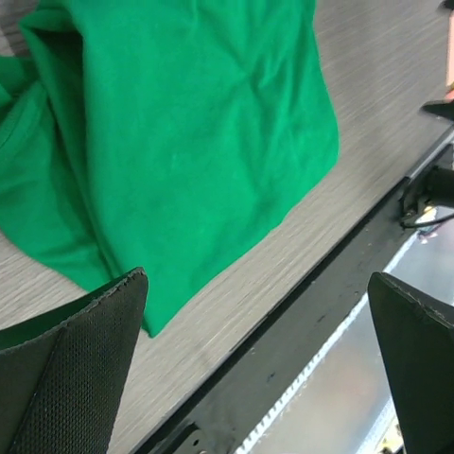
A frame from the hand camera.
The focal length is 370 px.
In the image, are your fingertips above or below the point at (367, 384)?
above
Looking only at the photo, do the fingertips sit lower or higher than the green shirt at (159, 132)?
lower
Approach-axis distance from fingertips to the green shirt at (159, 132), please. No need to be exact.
10 cm
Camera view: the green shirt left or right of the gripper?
left
